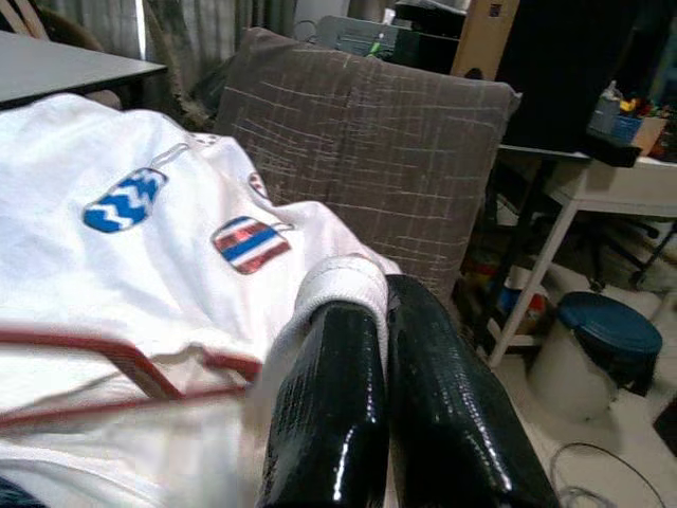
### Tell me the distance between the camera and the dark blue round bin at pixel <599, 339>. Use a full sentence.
As far as I can tell, the dark blue round bin at pixel <599, 339> is 104.4 centimetres from the camera.

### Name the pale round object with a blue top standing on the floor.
A bin with a lid

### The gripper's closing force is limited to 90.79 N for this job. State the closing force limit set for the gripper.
90.79 N

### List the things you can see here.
A white cloth with printed designs, black gripper fingers, a blurry red frame-like object, a grey-brown patterned panel, tables, a lidded bin and a cable.

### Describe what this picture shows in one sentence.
A gripper with shiny black fingers holds part of a white cloth in a cluttered room, with a grey-brown patterned surface behind it.

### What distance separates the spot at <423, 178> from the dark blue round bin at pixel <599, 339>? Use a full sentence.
The segment joining the spot at <423, 178> and the dark blue round bin at pixel <599, 339> has a length of 83.4 centimetres.

